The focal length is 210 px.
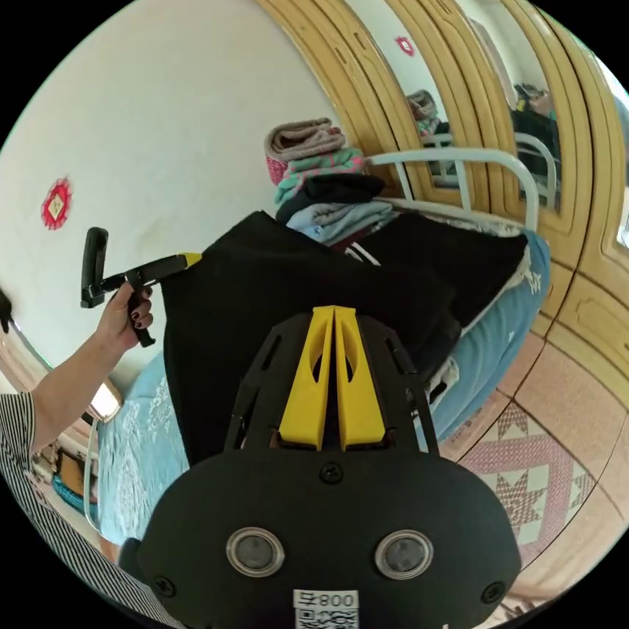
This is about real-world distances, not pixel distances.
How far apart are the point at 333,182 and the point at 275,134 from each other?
0.814ft

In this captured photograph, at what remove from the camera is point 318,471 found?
0.147 ft

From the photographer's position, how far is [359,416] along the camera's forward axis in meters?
0.06

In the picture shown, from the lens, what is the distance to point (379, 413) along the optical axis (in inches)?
2.51

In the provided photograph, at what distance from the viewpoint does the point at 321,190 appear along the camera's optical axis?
569 mm

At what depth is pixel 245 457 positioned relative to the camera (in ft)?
0.16

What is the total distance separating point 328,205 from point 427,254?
1.255ft

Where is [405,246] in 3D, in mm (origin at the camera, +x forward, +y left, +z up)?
(409, -198, 150)

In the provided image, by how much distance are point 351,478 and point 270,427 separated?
0.03m

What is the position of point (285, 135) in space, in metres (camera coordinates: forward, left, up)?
(0.510, 0.105, 0.566)

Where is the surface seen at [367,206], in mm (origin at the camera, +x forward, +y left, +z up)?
(637, -176, 373)

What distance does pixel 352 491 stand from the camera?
4.0 cm

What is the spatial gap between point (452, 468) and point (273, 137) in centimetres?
77.1

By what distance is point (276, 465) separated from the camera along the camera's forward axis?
0.05m

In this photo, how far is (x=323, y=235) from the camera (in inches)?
24.82

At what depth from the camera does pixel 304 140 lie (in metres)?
0.55

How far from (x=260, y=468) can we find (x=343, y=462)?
0.02 metres
